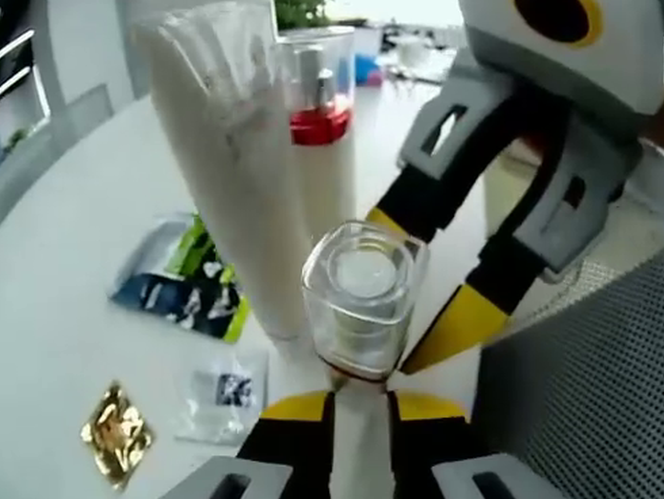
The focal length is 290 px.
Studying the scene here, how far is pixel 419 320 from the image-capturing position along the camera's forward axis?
18.5 cm

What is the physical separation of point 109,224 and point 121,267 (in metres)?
0.103

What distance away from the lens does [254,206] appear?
8.6 centimetres

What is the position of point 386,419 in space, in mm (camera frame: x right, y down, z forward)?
(31, 98, 143)

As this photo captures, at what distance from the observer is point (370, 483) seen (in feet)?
0.386

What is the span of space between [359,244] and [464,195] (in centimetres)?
6.2

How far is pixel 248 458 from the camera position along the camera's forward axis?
0.062 metres

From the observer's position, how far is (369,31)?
48.9 centimetres

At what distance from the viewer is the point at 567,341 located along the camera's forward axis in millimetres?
138

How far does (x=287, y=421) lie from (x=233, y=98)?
99mm

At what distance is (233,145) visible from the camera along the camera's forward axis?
0.232 ft

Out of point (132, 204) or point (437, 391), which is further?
point (132, 204)

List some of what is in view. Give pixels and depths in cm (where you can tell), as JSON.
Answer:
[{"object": "gold sachet", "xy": [117, 431]}, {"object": "white bottle", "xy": [362, 290], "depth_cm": 7.4}, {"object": "white table", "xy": [53, 288]}]

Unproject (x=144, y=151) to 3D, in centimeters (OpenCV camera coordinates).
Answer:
(-34.7, -18.5, 42.6)

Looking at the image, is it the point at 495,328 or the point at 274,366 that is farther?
the point at 274,366

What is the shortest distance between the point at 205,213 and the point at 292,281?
0.167 ft

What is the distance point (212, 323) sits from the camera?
0.191 m
